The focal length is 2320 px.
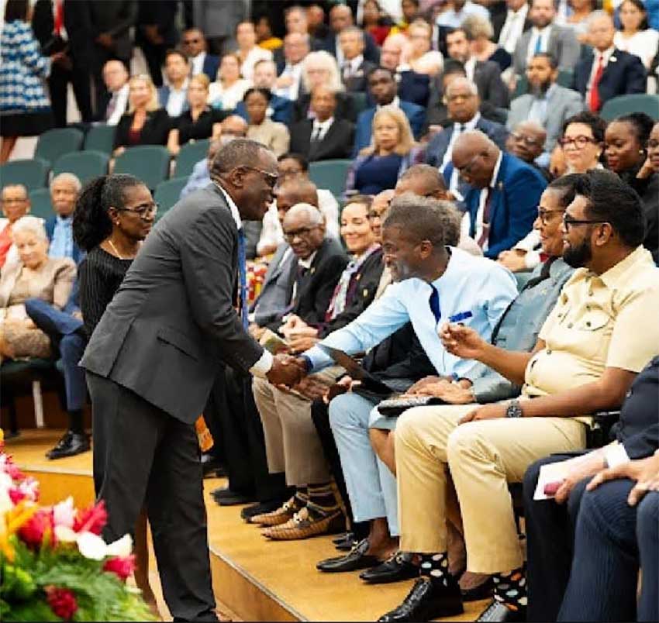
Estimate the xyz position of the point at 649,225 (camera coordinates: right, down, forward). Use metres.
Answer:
(1.09, -0.29, 7.90)

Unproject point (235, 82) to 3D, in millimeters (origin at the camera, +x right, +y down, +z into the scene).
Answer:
(-687, -1670, 16932)

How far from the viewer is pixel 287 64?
17.1 meters

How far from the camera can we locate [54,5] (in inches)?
741

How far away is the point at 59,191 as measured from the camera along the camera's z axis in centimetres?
1251

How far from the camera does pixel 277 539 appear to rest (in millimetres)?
8100

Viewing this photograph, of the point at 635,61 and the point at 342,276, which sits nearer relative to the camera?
the point at 342,276

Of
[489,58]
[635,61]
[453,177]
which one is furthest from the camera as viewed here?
[489,58]

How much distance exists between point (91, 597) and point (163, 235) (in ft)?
7.73

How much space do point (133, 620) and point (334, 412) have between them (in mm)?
3314

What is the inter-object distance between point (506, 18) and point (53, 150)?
3.55 metres

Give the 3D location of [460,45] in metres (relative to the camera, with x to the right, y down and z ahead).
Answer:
(0.88, -1.80, 15.71)

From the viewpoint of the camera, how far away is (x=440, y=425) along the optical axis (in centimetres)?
641

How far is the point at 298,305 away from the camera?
9.08 metres

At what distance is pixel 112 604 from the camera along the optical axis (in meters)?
4.24

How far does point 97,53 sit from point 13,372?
7886mm

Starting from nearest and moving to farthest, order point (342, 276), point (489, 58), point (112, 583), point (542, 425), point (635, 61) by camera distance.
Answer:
1. point (112, 583)
2. point (542, 425)
3. point (342, 276)
4. point (635, 61)
5. point (489, 58)

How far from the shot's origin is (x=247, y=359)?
6.57 meters

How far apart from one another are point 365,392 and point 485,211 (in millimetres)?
2236

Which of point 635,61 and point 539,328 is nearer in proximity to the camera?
point 539,328

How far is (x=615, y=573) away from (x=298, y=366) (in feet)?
7.50

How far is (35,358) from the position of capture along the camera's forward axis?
11.3 meters

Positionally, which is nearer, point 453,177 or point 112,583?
point 112,583
